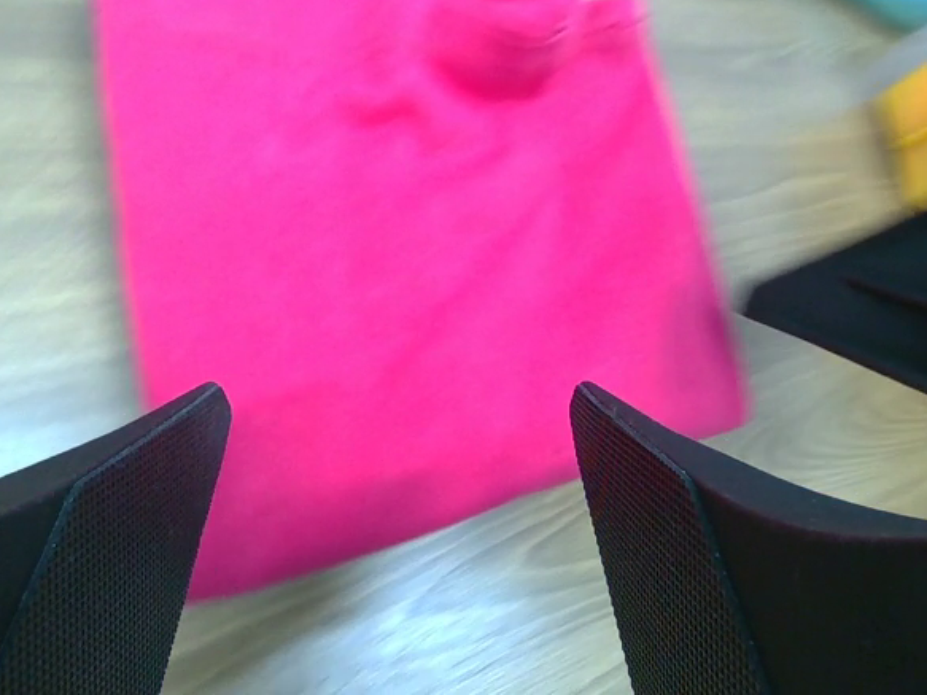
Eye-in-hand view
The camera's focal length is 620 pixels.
1. How far does the arm still need to advance before the fingertips are even with the red cloth at (409, 218)? Roughly is fine. Don't use digits.
nine centimetres
2. Would the tool's pointing direction hit within 4 centimetres of the red cloth at (409, 218)? True or false?
true
